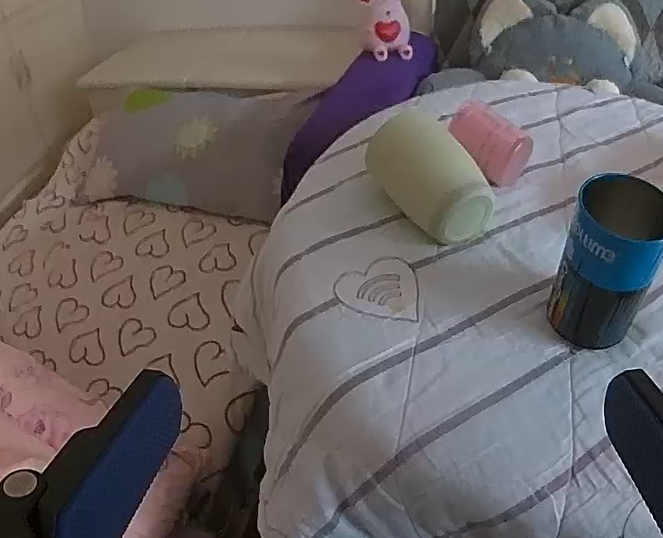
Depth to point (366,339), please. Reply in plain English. 353 millimeters or so.
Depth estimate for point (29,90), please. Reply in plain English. Somewhere near 1604 millimeters.
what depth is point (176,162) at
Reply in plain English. That's 1162 millimeters.
